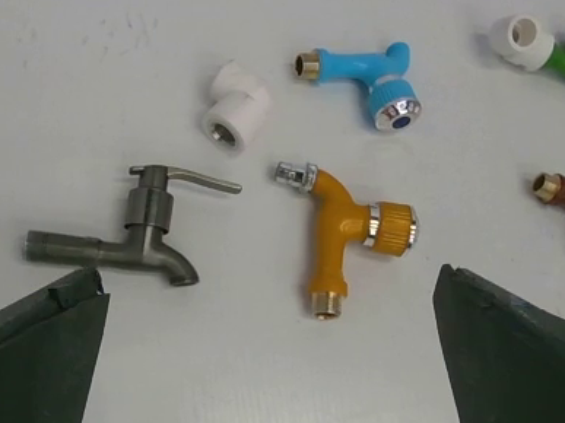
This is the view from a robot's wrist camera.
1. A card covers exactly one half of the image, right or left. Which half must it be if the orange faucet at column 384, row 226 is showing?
left
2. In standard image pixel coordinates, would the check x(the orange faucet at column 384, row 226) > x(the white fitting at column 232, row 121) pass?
yes
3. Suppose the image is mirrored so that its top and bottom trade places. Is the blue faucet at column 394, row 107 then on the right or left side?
right
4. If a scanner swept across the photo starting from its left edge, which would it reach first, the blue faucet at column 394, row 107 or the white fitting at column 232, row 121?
the white fitting
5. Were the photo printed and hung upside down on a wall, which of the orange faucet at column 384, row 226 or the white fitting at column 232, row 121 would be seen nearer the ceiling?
the orange faucet
